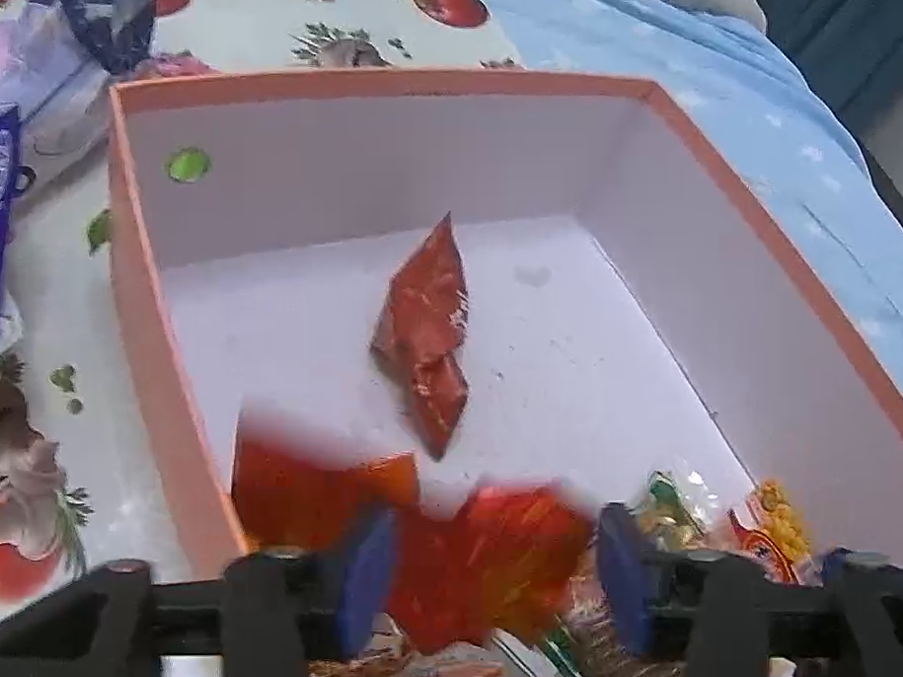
[request] If depth keying removed only the more distant of the dark red packet located at (430, 332) and the blurred red foil packet located at (489, 568), would the blurred red foil packet located at (489, 568) disappear from the picture?
[reply] No.
[request] If this photo were flipped upside down, would the blurred red foil packet located at (489, 568) appear below the dark red packet located at (430, 332)?
[reply] No.
[request] A gripper starting at the camera moves straight at a fixed speed. Which of the dark red packet located at (430, 332) or the blurred red foil packet located at (489, 568) takes more time to reach?
[reply] The dark red packet.
